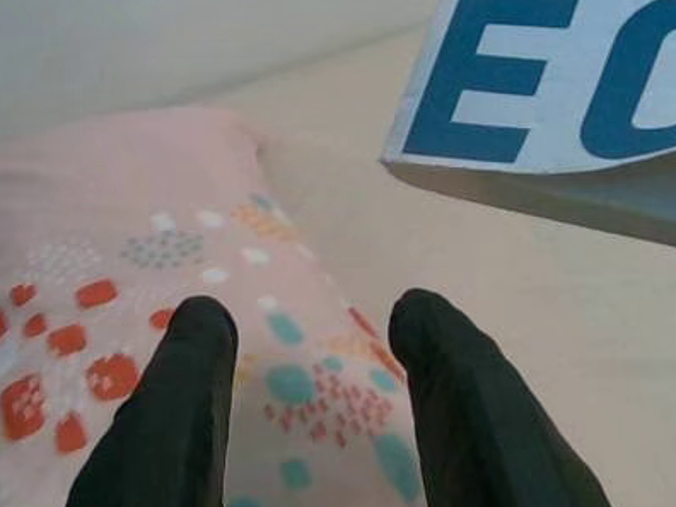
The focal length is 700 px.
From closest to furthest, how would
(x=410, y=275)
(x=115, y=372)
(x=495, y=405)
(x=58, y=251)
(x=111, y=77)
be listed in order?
(x=495, y=405) → (x=115, y=372) → (x=58, y=251) → (x=410, y=275) → (x=111, y=77)

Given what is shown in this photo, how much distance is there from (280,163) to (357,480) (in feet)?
1.646

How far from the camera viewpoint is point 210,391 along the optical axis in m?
0.081

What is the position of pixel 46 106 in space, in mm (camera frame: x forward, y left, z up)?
(912, 400, 201)

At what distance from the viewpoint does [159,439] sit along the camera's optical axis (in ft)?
0.232

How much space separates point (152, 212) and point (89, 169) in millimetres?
108

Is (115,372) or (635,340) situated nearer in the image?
(115,372)

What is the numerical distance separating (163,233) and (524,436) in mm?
484

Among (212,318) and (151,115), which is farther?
(151,115)

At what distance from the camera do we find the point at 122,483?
6.6 cm

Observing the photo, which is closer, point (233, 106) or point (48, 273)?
point (48, 273)

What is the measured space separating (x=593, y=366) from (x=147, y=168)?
0.407m

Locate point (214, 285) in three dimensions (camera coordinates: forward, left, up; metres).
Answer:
(0.484, 0.087, -0.023)

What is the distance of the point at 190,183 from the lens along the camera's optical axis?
596 millimetres

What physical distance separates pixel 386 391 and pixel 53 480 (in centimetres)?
20.0

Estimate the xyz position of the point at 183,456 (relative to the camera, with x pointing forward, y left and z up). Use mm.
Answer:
(69, 15, -20)

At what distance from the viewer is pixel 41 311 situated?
481 millimetres

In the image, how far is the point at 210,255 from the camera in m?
0.512

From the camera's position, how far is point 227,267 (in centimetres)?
50.2

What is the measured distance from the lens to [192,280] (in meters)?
0.486

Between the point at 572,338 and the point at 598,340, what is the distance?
0.019 meters

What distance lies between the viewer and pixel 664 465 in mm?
504

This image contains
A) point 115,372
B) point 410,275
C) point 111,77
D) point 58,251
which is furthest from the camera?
point 111,77
